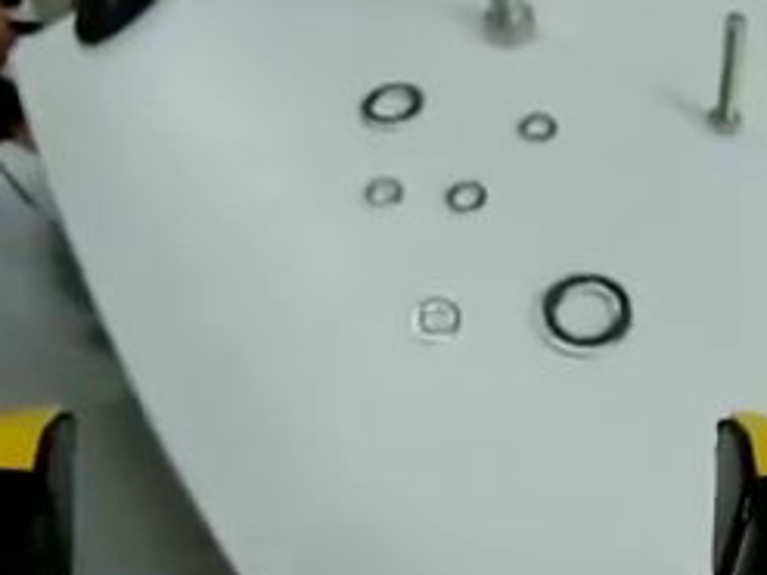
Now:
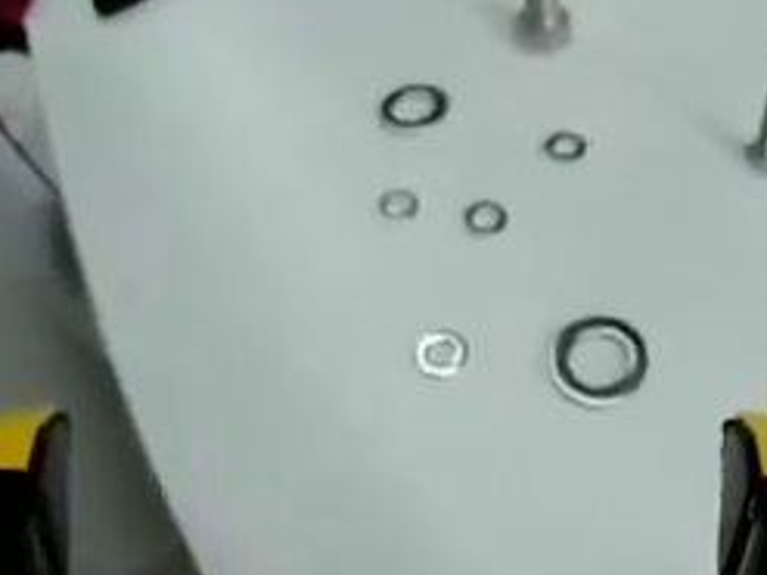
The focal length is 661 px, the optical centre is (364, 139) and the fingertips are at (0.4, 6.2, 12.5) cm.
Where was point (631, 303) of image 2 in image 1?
[610, 261]
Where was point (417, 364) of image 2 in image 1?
[412, 331]
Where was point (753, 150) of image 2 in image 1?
[714, 116]
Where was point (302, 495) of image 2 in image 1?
[311, 465]
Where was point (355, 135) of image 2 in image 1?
[338, 132]
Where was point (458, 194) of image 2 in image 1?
[439, 178]
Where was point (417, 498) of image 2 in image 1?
[421, 456]
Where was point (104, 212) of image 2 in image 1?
[99, 226]
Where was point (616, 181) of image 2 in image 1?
[587, 157]
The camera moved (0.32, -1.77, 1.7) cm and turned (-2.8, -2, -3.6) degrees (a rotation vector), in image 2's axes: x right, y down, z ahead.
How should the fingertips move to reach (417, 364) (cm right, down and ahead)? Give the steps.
Same point in image 1: (412, 331)
Lens distortion: small
With the camera's turn undone = (412, 331) rotated by (2.8, 2, 3.6) degrees = (423, 300)
Disparity in y = 300 − 364 = -64 px
Pixels from centre = 300 − 139 = 161 px
Depth = (focal length × move down − pixels from centre × move ahead) ÷ disparity = (661 × (-1.77) − 161 × 1.7) ÷ (-64) = (-1169.97 − 273.7) ÷ (-64) = -1443.67 ÷ (-64) = 22.6 cm
Right of the camera ≈ 1.9 cm
Down from the camera ≈ 8.0 cm
Offset = (right, down, depth) − fingertips = (1.9, 8.0, 22.6) − (0.4, 6.2, 12.5) = (1.5, 1.8, 10.1) cm
Between the fingers? no
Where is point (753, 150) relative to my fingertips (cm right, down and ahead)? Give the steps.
Same point in image 1: (714, 116)
Lens distortion: large, but it mostly cancels out here
With the camera's turn undone = (714, 116) rotated by (2.8, 2, 3.6) degrees = (747, 106)
Disparity in y = 106 − 150 = -44 px
Pixels from centre = 106 − 139 = -33 px
Depth = (focal length × move down − pixels from centre × move ahead) ÷ disparity = (661 × (-1.77) − (-33) × 1.7) ÷ (-44) = (-1169.97 − (-56.1)) ÷ (-44) = -1113.87 ÷ (-44) = 25.3 cm
Right of the camera ≈ 17.0 cm
Down from the camera ≈ 0.5 cm
Offset = (right, down, depth) − fingertips = (17.0, 0.5, 25.3) − (0.4, 6.2, 12.5) = (16.6, -5.7, 12.8) cm
Between the fingers? no
